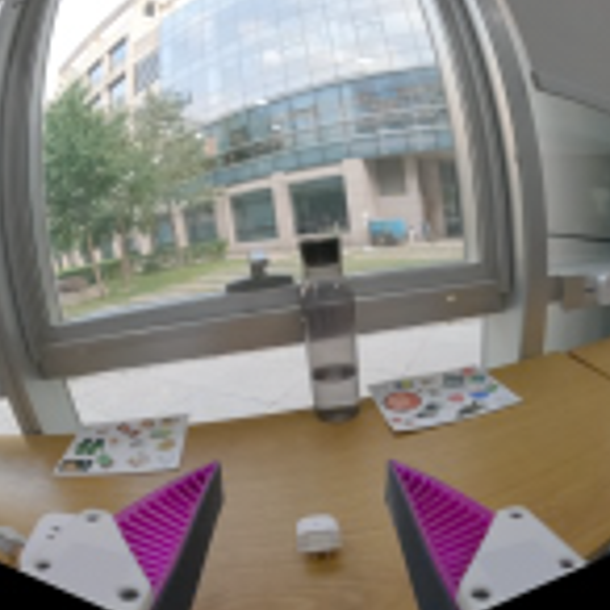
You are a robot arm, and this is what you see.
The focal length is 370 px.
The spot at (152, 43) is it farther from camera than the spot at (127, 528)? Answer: yes
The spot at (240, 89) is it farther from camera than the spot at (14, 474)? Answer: yes
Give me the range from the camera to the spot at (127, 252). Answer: 59.2 cm
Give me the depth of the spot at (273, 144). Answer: 57.9 cm
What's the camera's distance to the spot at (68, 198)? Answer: 55.2 cm
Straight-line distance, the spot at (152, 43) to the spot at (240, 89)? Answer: 21.3 cm
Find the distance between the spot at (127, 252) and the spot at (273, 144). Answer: 31.7 cm
